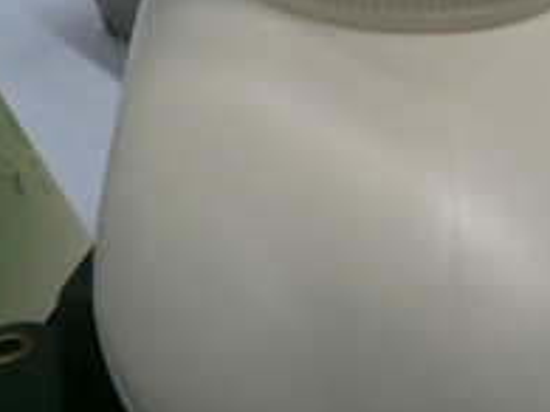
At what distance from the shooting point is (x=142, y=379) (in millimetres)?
67

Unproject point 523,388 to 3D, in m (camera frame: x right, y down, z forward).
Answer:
(0.023, 0.017, 0.057)

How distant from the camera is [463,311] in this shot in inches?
2.23

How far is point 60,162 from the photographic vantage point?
1.060ft

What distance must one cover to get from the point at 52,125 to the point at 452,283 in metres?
0.314

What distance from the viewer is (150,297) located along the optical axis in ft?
0.217

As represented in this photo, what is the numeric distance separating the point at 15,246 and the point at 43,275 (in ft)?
0.071

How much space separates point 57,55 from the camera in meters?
0.362

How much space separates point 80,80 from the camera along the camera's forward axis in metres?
0.351

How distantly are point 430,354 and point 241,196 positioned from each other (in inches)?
0.95

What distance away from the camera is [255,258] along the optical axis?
0.202 ft

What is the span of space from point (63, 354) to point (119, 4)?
11.10 inches

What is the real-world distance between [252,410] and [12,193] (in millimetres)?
138

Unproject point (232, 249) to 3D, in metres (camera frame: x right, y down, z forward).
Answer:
(-0.004, 0.004, 0.062)

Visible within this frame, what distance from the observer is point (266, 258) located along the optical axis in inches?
2.41

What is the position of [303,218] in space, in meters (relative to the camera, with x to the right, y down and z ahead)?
(0.003, 0.001, 0.061)

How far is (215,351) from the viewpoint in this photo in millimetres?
62
